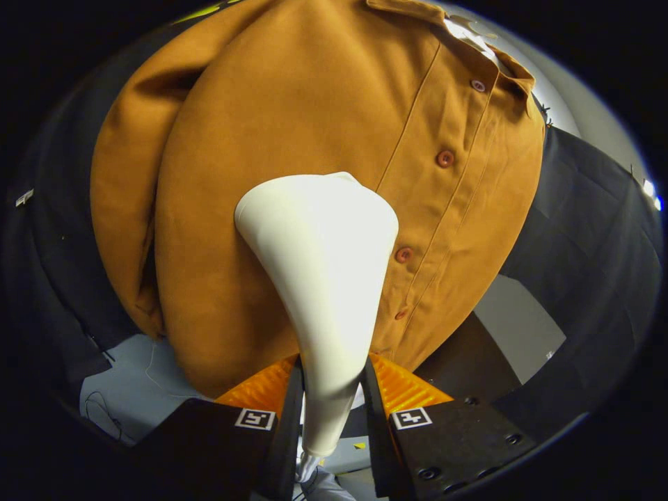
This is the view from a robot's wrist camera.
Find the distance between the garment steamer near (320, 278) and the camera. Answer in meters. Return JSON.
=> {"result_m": 0.111}
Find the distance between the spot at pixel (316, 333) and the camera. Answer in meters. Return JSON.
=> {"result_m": 0.109}
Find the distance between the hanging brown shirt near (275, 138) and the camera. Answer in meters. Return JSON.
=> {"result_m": 0.106}
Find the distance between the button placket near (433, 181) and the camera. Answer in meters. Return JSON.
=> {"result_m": 0.144}
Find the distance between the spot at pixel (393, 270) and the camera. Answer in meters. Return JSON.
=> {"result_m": 0.176}
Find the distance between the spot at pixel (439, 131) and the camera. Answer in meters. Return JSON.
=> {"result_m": 0.123}
